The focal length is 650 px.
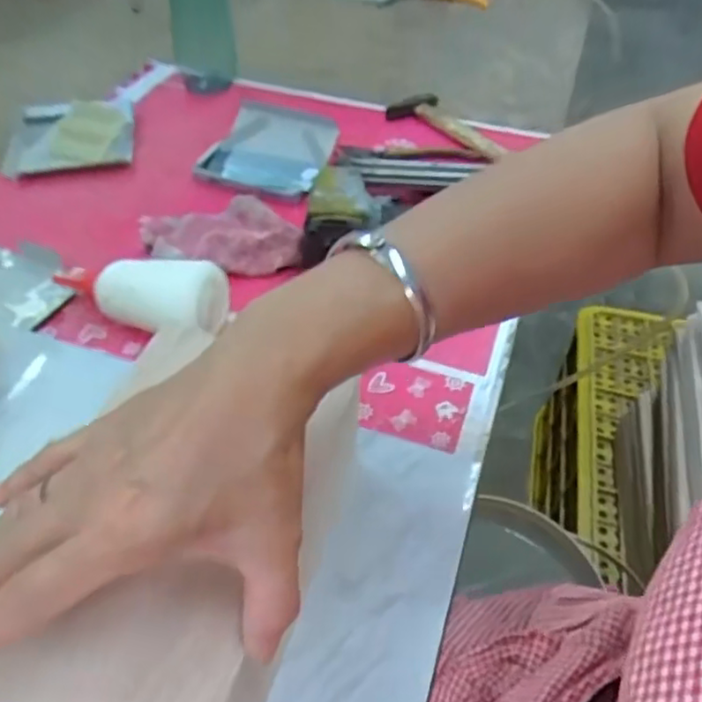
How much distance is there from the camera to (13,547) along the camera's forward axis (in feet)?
0.868

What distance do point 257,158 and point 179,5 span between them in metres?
0.386

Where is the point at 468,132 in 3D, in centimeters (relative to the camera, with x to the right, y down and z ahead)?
(13.9, -25.8, 77.2)

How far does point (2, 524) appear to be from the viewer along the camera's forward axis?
11.00 inches

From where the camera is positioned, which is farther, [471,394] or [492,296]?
[471,394]

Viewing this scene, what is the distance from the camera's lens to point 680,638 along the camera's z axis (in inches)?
7.23

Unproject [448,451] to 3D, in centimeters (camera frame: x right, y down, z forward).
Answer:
(6.8, 7.1, 45.7)

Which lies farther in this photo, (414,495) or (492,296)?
(414,495)

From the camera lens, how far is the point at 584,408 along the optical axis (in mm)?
999

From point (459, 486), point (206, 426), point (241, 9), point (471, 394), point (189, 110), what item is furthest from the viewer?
point (241, 9)

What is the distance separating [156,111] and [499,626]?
0.703m

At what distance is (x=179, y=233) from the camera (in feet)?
2.031

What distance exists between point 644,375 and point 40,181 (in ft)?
2.948

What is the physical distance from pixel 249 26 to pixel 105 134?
0.520 m

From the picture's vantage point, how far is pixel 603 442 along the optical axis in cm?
95.2

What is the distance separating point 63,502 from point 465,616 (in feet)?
0.940

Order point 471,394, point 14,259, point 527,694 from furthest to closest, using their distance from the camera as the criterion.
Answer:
point 14,259
point 471,394
point 527,694

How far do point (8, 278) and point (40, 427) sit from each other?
207 mm

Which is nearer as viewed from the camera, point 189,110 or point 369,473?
point 369,473

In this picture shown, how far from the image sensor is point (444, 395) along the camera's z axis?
497 mm

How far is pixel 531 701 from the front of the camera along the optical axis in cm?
34.2

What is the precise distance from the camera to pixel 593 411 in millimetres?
992

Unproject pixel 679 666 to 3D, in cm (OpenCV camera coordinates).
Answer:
(9.0, 8.6, 17.8)
